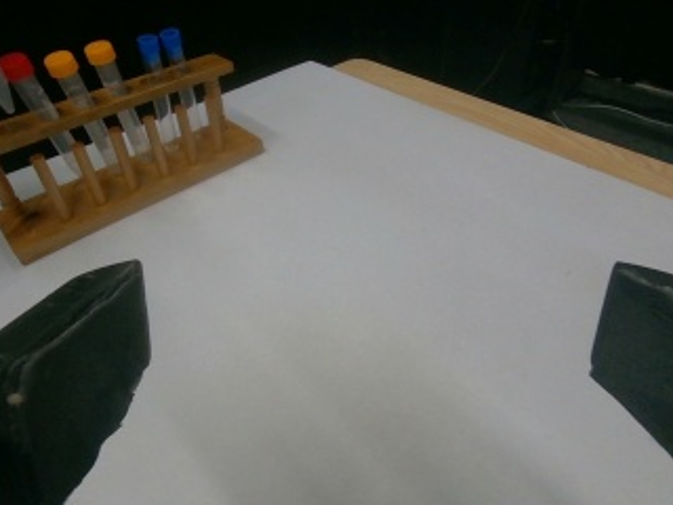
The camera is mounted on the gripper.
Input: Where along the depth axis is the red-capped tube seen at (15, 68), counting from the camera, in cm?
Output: 31.4 centimetres.
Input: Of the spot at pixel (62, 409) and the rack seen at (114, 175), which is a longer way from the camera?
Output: The rack seen at (114, 175).
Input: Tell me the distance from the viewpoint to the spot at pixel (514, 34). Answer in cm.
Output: 146.9 centimetres.
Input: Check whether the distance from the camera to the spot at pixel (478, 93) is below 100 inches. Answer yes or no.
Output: Yes.
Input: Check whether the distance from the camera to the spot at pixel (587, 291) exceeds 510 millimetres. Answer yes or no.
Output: No.
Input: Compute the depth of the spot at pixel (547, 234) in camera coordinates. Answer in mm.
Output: 368 millimetres.
